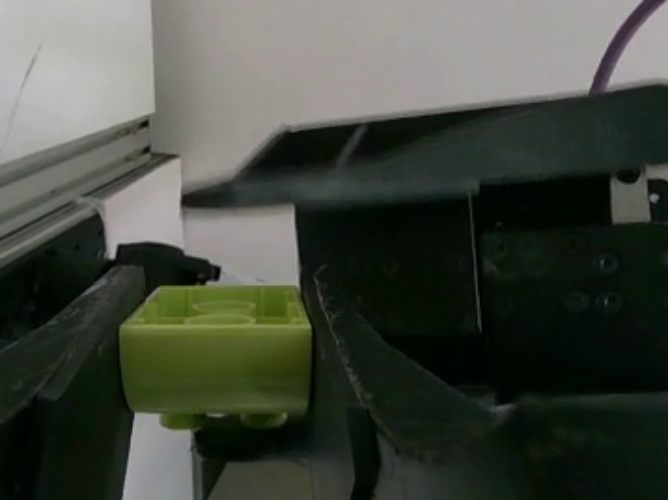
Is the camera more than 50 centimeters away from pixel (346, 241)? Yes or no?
No
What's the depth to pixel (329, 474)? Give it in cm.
About 9.6 centimeters
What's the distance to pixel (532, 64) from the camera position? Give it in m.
About 0.733 meters
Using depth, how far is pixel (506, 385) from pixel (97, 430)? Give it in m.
About 0.126 meters
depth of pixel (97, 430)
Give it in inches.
About 4.1 inches
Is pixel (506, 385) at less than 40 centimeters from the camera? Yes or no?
Yes
